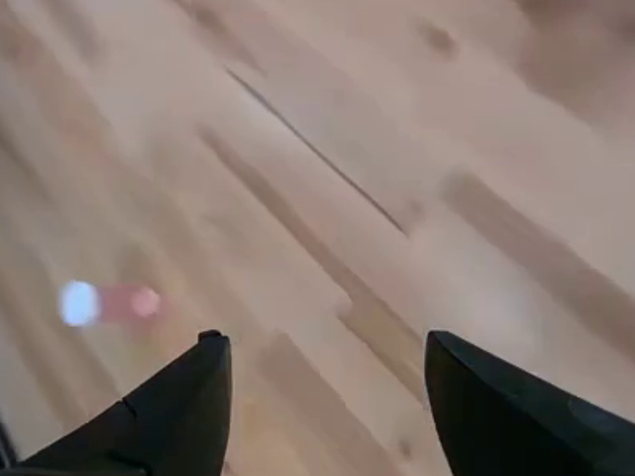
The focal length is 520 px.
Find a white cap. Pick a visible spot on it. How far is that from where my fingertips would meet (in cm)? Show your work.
Where the fingertips would meet: at (341, 358), depth ≈ 10.9 cm
White cap: at (81, 298), depth ≈ 30.8 cm
Ahead = object depth − fingertip depth = 30.8 − 10.9 = 19.9 cm
Right of the fingertips ≈ -13.4 cm
Down from the fingertips ≈ -0.2 cm
Total distance = √(ahead² + right² + down²) = √(19.9² + (-13.4)² + (-0.2)²) = 24.0 cm
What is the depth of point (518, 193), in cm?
23.4
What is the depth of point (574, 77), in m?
0.223
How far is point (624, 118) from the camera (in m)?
0.212
